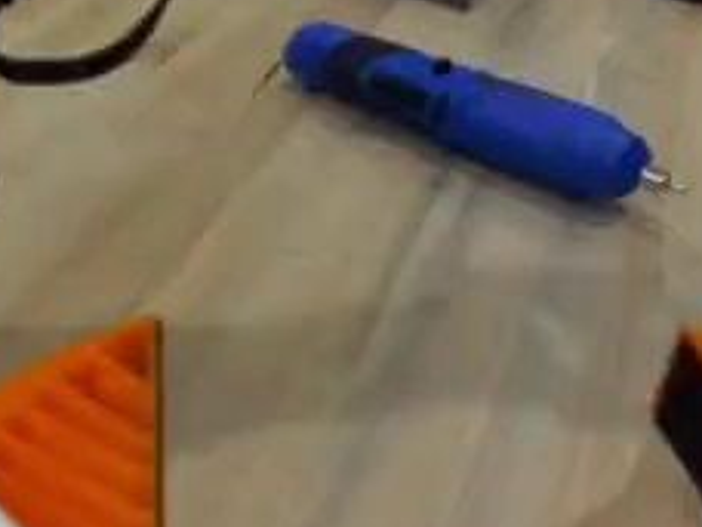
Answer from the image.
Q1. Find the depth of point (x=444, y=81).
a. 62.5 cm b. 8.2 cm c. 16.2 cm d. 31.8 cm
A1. a

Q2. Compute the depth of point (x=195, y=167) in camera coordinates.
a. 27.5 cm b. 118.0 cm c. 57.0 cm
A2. c

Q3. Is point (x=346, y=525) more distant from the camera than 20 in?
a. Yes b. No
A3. b

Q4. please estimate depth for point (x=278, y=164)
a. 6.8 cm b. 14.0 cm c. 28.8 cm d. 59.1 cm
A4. d

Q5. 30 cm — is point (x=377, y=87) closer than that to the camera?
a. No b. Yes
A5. a

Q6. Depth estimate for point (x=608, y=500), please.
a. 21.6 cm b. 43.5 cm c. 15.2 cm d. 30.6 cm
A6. b

